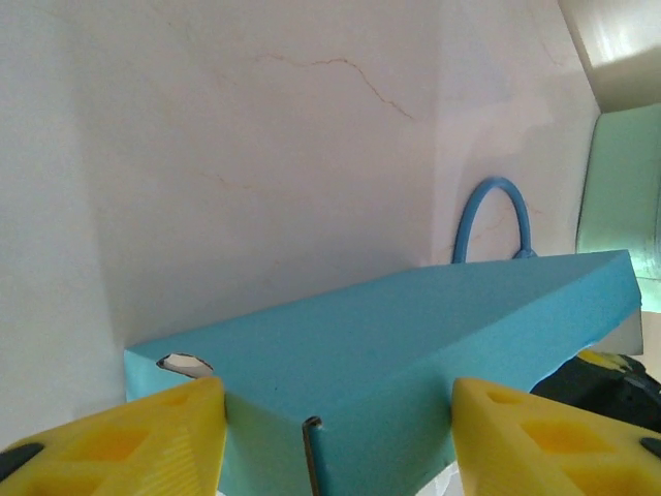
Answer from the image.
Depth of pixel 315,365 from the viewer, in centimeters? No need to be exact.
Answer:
~11 centimeters
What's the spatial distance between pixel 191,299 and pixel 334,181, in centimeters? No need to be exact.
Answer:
~11 centimeters
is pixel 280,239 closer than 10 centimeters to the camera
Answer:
nope
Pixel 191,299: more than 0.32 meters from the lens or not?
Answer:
nope
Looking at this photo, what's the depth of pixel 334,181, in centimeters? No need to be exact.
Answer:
~24 centimeters
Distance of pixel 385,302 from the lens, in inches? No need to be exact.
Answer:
~7 inches
